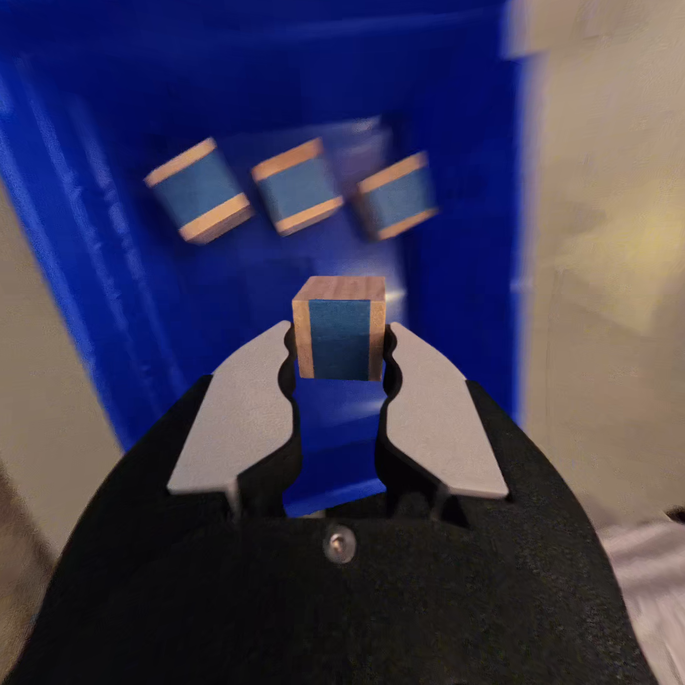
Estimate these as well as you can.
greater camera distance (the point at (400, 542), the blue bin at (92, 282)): the blue bin at (92, 282)
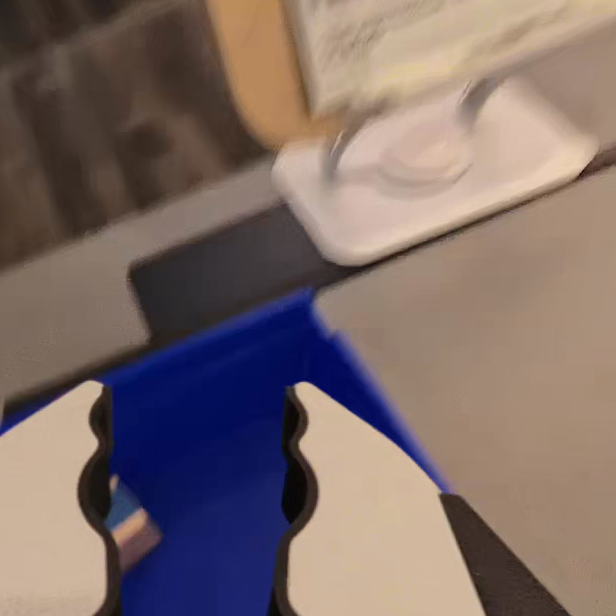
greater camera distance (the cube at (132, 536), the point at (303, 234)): the point at (303, 234)
